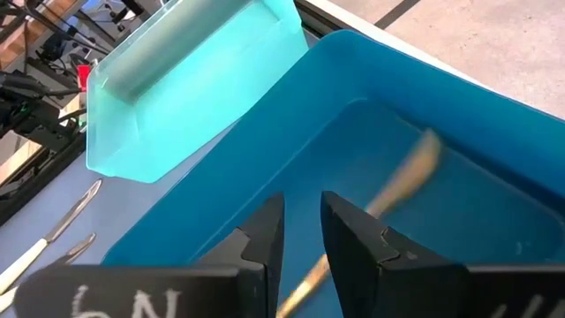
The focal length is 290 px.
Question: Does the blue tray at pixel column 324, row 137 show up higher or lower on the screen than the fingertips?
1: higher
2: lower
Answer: 1

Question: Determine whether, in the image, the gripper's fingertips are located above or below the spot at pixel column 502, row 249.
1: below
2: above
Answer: 2

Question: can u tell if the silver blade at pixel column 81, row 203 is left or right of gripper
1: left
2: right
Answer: 1

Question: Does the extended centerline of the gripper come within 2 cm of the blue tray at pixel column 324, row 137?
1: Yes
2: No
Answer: 2

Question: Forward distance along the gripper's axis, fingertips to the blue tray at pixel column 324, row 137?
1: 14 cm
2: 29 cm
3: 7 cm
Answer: 1

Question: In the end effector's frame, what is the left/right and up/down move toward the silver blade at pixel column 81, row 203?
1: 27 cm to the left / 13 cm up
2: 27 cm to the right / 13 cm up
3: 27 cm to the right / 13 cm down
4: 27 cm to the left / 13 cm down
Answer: 4

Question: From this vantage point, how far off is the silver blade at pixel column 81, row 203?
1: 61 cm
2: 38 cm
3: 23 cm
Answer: 2

